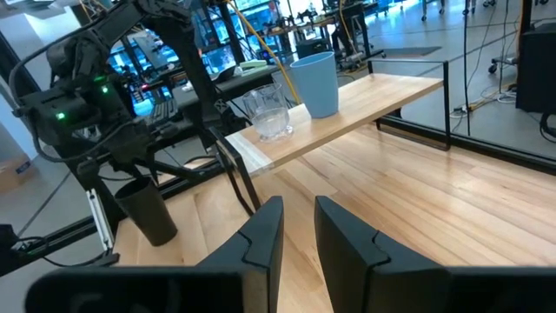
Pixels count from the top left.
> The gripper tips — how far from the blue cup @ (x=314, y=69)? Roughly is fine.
about 405 mm
